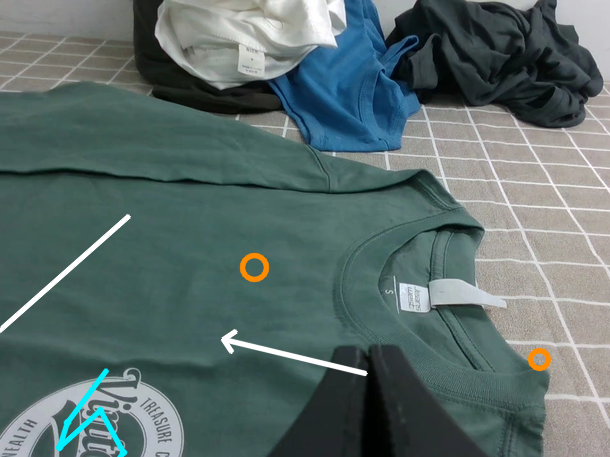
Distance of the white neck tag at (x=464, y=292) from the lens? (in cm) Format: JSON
{"result_cm": 34.5}
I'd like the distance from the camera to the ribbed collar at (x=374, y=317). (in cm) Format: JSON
{"result_cm": 33.2}
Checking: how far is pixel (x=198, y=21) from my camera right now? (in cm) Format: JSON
{"result_cm": 56.0}
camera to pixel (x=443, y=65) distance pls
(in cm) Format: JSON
{"result_cm": 58.9}
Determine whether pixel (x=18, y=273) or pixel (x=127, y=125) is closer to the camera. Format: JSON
{"result": "pixel (x=18, y=273)"}
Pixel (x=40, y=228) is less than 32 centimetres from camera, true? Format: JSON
{"result": false}
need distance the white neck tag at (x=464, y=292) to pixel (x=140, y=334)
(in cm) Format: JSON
{"result_cm": 18.9}
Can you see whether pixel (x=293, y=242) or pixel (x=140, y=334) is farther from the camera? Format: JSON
{"result": "pixel (x=293, y=242)"}
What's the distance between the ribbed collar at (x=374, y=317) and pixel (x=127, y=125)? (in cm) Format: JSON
{"result_cm": 29.5}
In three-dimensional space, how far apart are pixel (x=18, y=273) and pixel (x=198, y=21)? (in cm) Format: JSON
{"result_cm": 30.7}
